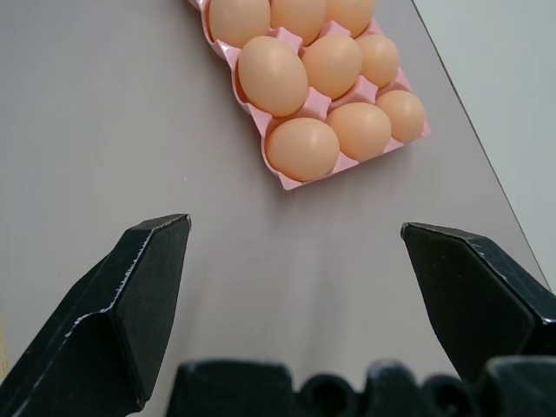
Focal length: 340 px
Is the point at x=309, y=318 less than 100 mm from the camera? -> nope
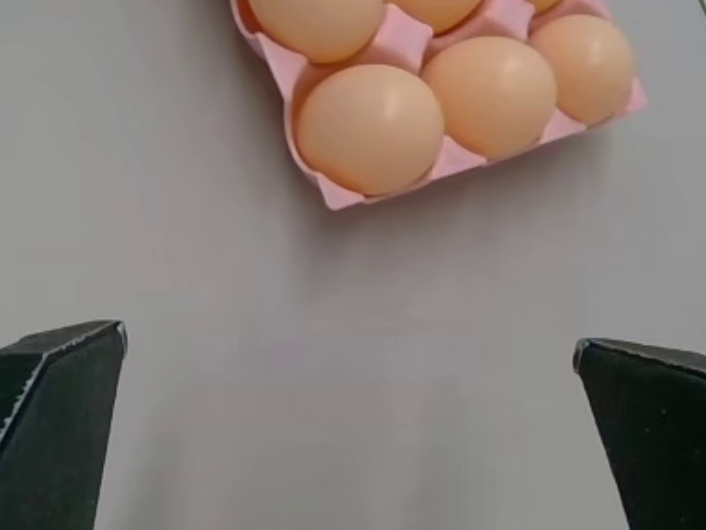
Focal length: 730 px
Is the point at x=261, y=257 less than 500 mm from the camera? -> yep
